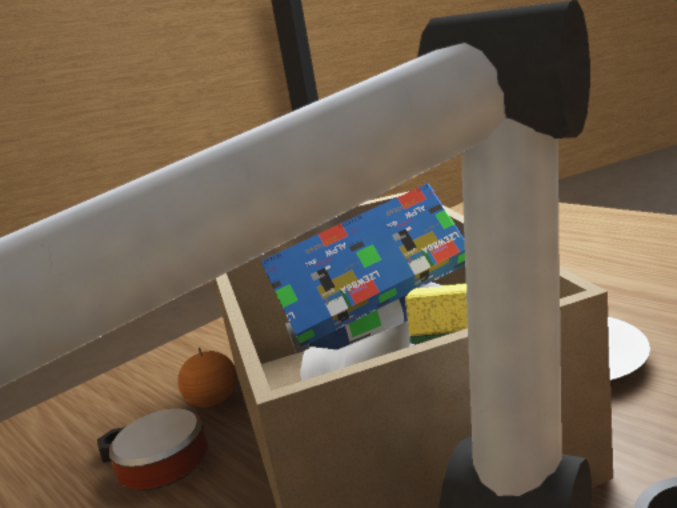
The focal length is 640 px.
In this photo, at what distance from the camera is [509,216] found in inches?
12.61

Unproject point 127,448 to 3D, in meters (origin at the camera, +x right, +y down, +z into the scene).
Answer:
(-0.193, 0.180, 0.633)

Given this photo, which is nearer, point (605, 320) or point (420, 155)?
point (420, 155)

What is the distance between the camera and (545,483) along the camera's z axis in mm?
349

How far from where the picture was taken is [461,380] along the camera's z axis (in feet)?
1.450

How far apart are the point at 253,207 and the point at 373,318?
347mm

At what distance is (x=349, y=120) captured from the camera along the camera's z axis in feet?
0.933

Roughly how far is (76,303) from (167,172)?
0.202ft

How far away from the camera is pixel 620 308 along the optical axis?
77.3 centimetres

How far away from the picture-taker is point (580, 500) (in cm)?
36.0

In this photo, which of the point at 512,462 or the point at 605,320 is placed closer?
the point at 512,462

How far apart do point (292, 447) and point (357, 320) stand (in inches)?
7.71

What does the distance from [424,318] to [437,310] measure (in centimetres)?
1.2

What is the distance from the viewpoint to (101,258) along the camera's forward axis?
0.257 metres

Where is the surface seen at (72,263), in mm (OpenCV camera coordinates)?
(-98, 3, 254)

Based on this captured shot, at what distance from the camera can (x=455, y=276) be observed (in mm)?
715
